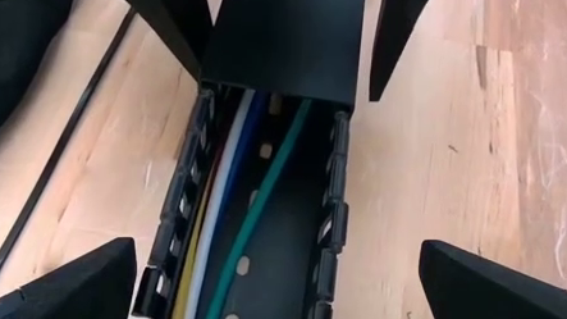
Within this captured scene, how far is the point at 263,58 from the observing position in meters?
0.138

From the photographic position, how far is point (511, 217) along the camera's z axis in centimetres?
17.4

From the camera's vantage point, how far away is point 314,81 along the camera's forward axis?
135 millimetres

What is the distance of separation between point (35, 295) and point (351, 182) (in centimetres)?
13.1

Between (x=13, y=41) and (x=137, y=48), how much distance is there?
0.054 meters

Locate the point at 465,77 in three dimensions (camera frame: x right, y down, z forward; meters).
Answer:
(0.085, -0.038, 0.207)

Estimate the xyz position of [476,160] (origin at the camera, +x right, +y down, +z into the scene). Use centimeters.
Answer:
(8.2, 0.1, 18.6)

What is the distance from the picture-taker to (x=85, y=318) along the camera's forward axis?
0.237 ft

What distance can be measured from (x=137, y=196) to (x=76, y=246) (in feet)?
0.099

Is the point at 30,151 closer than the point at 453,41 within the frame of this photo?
Yes

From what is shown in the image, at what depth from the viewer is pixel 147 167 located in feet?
0.556

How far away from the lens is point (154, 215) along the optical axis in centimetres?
16.0

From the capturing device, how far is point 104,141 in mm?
173

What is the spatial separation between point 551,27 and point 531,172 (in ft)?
0.293

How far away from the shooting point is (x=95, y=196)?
0.528 ft

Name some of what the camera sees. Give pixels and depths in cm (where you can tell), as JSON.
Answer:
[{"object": "cables", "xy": [225, 272]}, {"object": "black cover", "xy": [279, 30], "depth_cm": 14.3}]

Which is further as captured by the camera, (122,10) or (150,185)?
(122,10)

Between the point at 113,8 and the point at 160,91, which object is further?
the point at 113,8
